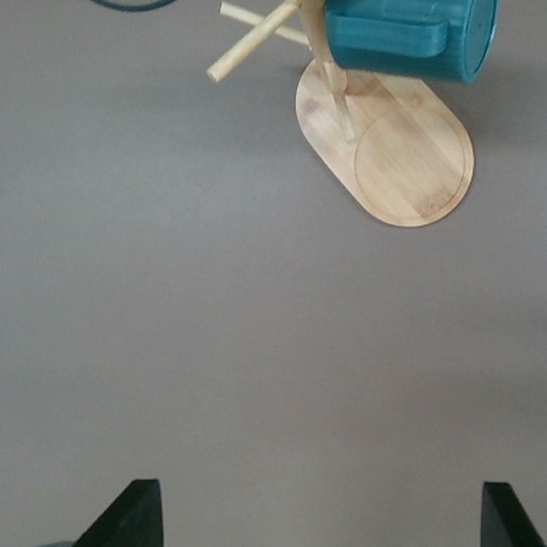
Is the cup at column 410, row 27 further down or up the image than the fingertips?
Up.
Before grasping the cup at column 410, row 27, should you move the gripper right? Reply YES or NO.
YES.
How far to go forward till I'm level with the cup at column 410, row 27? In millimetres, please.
190
